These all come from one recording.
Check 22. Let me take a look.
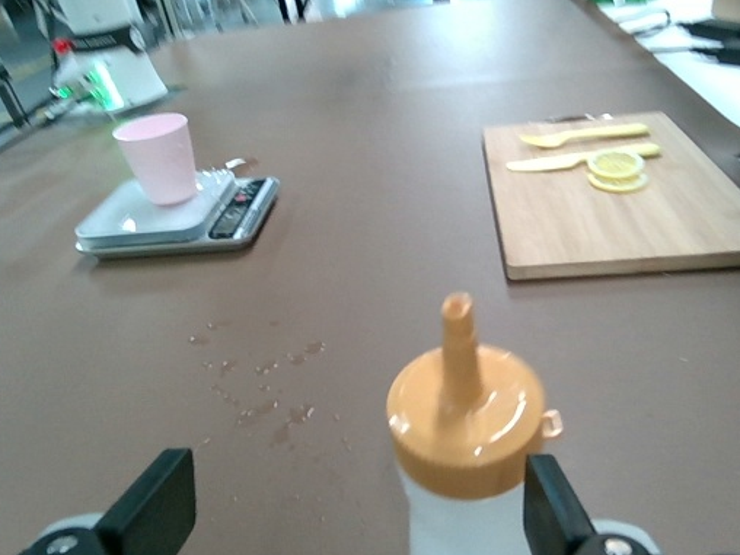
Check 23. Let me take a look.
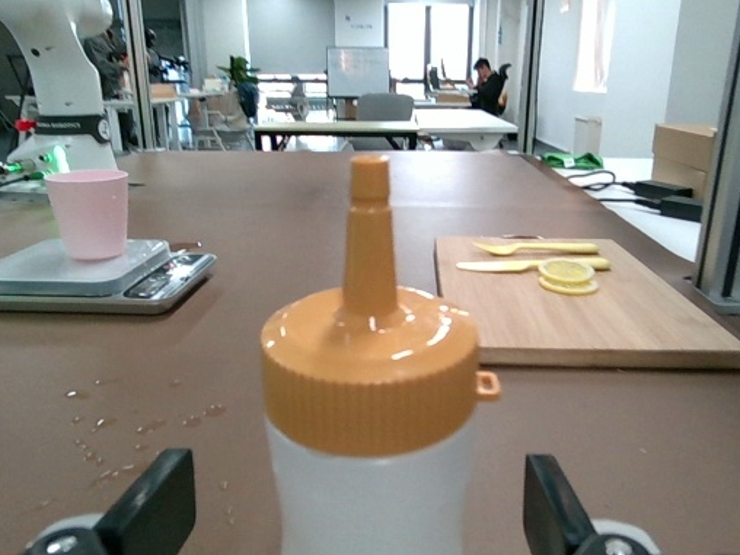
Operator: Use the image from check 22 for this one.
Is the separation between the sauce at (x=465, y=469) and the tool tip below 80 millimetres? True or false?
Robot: true
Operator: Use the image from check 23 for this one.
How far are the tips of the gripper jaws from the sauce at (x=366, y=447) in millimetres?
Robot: Around 49 millimetres, I'd say.
